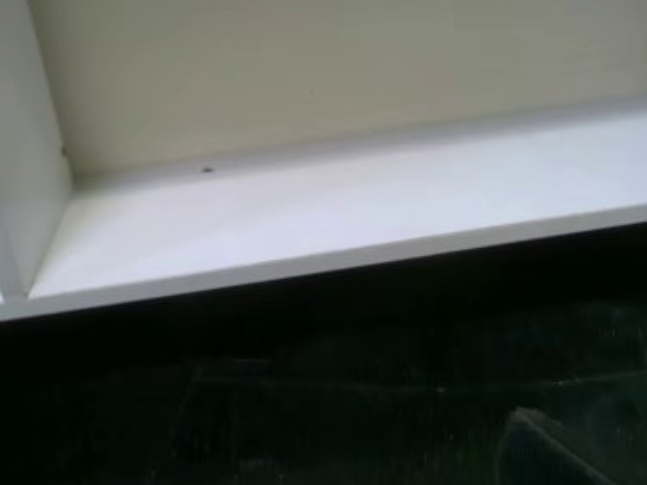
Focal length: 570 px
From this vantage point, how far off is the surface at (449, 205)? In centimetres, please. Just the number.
36.6
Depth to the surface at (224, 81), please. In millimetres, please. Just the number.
417
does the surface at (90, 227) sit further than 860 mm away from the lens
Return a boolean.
False
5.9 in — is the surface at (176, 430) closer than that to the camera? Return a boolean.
False
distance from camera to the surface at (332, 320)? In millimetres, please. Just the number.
418
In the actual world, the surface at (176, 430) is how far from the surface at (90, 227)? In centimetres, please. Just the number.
14.0
